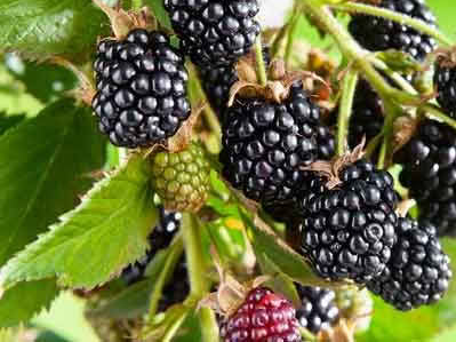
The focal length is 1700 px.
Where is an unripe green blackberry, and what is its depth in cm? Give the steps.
Pixel: (182, 179)
Opposite edges: (181, 151), (184, 211)
Size in pixels = √((184 − 181)² + (211 − 151)²) = 60 px
Physical size ≈ 1.3 cm
Depth = focal length × physical size / size in pixels = 1700 × 1.3 / 60 = 36.8 cm
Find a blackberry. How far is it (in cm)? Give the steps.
Pixel: (270, 146)
Opposite edges: (258, 201), (295, 82)
Size in pixels = √((295 − 258)² + (201 − 82)²) = 125 px
Physical size ≈ 2.8 cm
Depth = focal length × physical size / size in pixels = 1700 × 2.8 / 125 = 38.1 cm
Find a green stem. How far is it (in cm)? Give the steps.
Pixel: (394, 18)
Opposite edges: (330, 5), (450, 40)
Size in pixels = √((450 − 330)² + (40 − 5)²) = 125 px
Physical size ≈ 2.9 cm
Depth = focal length × physical size / size in pixels = 1700 × 2.9 / 125 = 39.4 cm
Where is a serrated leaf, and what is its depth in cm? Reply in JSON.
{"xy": [92, 235], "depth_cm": 37.7}
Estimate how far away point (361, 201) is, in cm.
38.2
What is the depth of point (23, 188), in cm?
41.5
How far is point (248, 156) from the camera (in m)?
0.376
